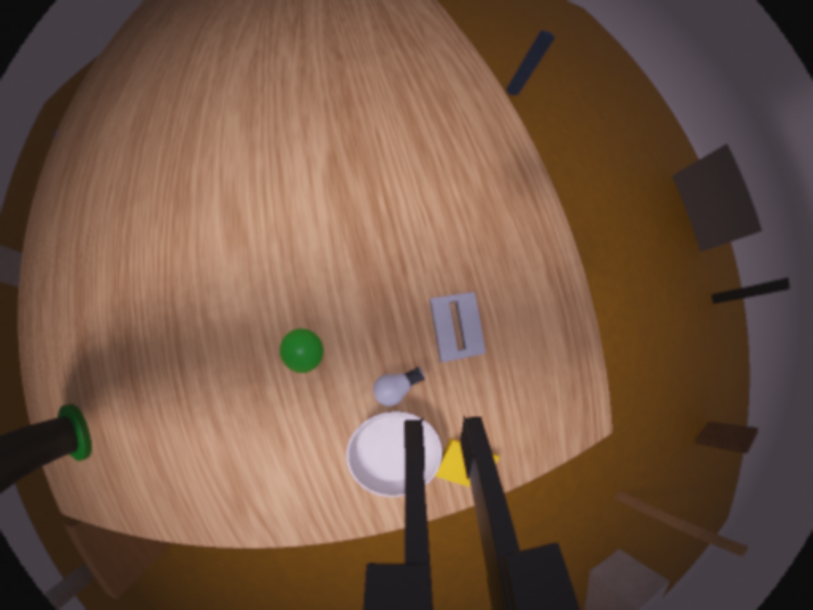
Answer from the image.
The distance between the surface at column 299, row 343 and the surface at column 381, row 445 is 13 cm.
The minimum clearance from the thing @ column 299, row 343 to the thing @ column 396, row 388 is 5 cm.
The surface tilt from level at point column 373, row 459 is 0 deg.
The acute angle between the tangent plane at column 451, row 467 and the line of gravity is 89 deg.
